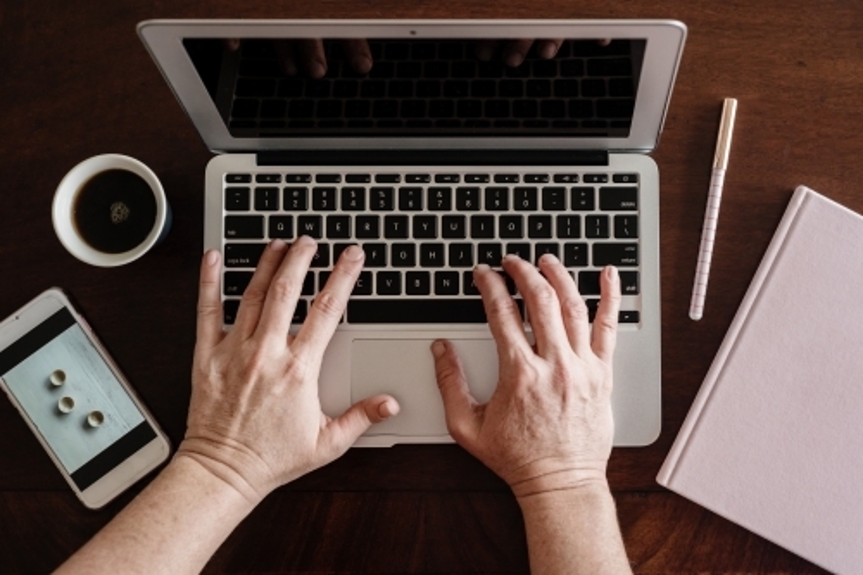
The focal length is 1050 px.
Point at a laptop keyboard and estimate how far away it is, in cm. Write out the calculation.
Position in the image: (434, 233)
Opposite edges: (223, 237), (637, 233)
Apparent span = √((637 − 223)² + (237 − 233)²) = 414 px
Physical span ≈ 26.4 cm
Distance = focal length × physical span / apparent span = 1050 × 26.4 / 414 = 67.0 cm
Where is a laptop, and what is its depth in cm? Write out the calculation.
Position in the image: (434, 182)
Opposite edges: (144, 42), (656, 239)
Apparent span = √((656 − 144)² + (239 − 42)²) = 549 px
Physical span ≈ 34.8 cm
Distance = focal length × physical span / apparent span = 1050 × 34.8 / 549 = 66.6 cm
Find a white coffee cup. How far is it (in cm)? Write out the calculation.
Position in the image: (75, 189)
Opposite edges: (52, 213), (170, 208)
Apparent span = √((170 − 52)² + (213 − 208)²) = 118 px
Physical span ≈ 7.3 cm
Distance = focal length × physical span / apparent span = 1050 × 7.3 / 118 = 65.0 cm
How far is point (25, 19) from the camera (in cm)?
71.1
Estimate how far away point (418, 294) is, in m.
0.667
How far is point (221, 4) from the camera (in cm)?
70.5
